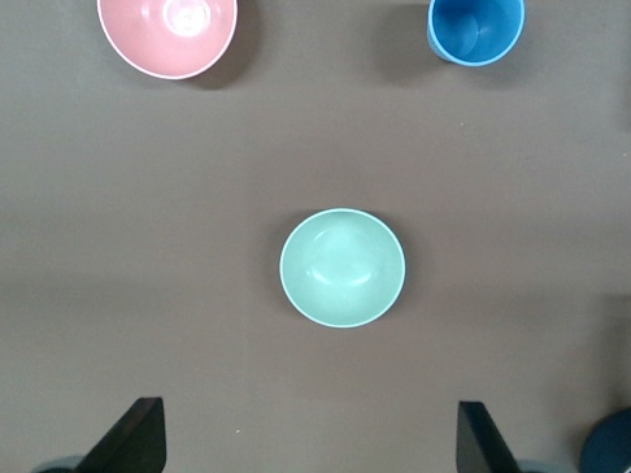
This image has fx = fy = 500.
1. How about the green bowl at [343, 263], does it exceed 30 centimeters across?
No.
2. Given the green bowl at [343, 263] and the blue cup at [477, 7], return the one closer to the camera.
The blue cup.
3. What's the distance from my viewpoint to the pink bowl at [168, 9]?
52.2 centimeters.
